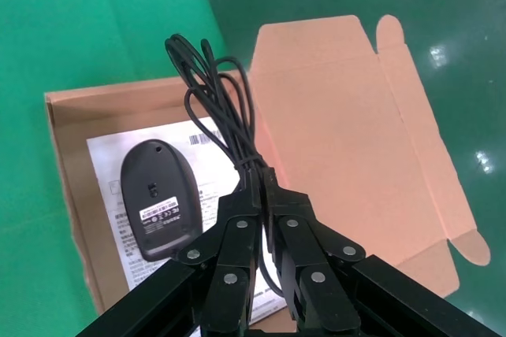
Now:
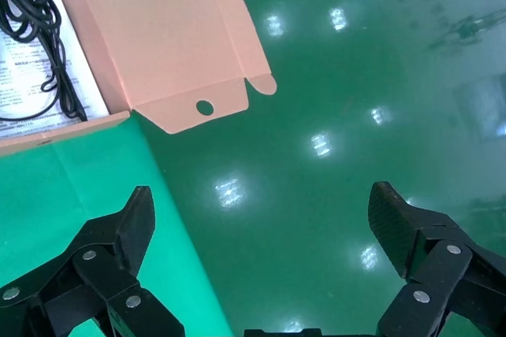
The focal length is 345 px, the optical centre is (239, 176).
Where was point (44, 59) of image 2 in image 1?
hidden
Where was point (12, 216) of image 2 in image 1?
out of view
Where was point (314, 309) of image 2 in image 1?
out of view
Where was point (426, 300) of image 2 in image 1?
on the gripper
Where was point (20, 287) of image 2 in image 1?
on the gripper
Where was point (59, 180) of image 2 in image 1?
out of view
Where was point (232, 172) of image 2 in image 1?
out of view
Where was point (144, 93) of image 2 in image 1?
hidden
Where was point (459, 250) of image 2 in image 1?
on the gripper
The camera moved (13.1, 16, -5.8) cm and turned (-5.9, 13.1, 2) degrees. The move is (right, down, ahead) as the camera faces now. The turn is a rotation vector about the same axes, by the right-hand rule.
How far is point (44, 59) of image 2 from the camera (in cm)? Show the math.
In image 1: hidden, so can't triangulate
Estimated depth ≈ 38.9 cm
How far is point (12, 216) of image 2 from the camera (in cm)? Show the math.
In image 1: out of view, so can't triangulate
Estimated depth ≈ 34.7 cm
